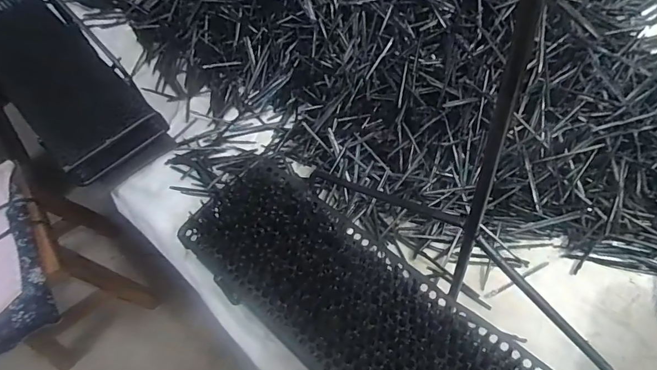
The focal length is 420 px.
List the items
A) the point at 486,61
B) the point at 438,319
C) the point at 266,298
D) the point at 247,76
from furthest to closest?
the point at 247,76 > the point at 486,61 > the point at 266,298 > the point at 438,319

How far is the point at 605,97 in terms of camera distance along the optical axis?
0.504 metres

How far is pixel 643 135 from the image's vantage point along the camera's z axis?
48.0cm

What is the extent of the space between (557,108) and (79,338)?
3.565ft

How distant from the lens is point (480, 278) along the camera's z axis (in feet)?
1.659

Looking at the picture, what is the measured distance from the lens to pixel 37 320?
2.533 feet

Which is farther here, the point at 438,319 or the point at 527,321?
the point at 527,321

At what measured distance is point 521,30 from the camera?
19.2cm

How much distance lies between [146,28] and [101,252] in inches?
25.14

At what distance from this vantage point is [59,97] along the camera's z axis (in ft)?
3.488

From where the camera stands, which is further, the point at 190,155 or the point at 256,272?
the point at 190,155

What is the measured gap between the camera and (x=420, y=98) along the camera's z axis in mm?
588

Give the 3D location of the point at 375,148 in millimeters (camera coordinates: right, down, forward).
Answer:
(69, -51, 596)

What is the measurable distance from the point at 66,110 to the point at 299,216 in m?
0.890

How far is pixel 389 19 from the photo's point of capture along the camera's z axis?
613 mm

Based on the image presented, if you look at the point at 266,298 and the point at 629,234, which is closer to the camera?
the point at 266,298

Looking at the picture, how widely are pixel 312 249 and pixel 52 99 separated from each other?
2.980 feet

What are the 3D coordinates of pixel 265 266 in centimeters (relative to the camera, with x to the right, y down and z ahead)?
(-6.4, 8.6, 44.6)

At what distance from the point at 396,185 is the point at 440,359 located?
0.255 meters

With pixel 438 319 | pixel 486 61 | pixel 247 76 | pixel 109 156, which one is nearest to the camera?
pixel 438 319

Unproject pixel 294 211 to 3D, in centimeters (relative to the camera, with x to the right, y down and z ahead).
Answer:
(-3.8, 3.1, 48.4)

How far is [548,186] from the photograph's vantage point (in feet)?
1.668

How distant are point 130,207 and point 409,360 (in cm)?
45.7
